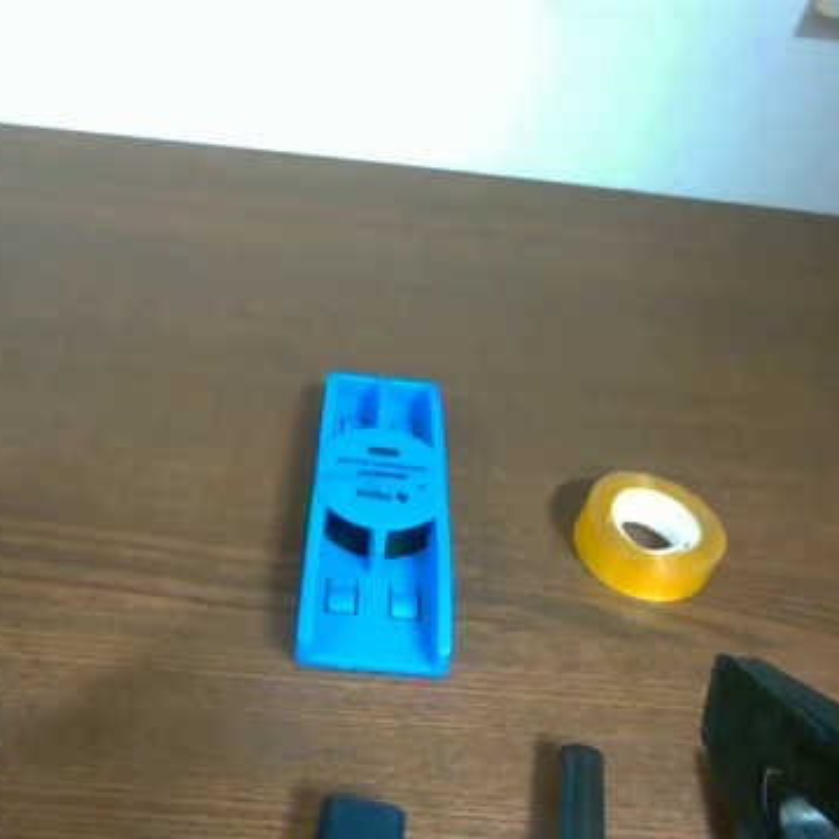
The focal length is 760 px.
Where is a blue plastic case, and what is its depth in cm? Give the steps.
Pixel: (381, 583)
Edges: (310, 517), (449, 532)
Span in pixels = sqrt((449 - 310)^2 + (532 - 517)^2) = 140 px
Actual span ≈ 5.2 cm
Depth = focal length * actual span / span in pixels = 760 * 5.2 / 140 = 28.2 cm
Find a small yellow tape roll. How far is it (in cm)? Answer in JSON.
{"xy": [665, 572], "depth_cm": 28.9}
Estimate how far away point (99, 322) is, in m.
0.396
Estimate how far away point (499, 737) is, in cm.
24.7
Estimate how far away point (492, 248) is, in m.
0.512
